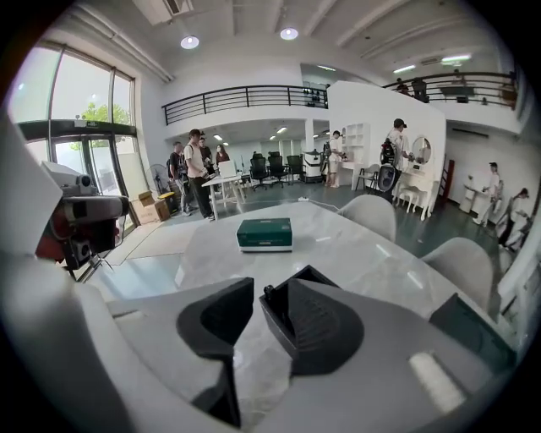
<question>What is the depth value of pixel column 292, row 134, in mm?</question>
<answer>The distance from the camera to pixel column 292, row 134 is 5611 mm.</answer>
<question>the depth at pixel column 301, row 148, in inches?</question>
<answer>Pixel column 301, row 148 is at a depth of 245.2 in.</answer>
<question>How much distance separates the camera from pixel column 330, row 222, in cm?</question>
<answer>Relative to the camera, pixel column 330, row 222 sits at a depth of 53.5 cm.</answer>
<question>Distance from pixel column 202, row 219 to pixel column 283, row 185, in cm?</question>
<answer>Going straight from pixel column 283, row 185 to pixel column 202, row 219 covers 300.0 cm.</answer>
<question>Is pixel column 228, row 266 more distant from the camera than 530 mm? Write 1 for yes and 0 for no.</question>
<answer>0</answer>
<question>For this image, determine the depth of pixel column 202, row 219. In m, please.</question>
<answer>The camera sees pixel column 202, row 219 at a depth of 2.665 m.</answer>
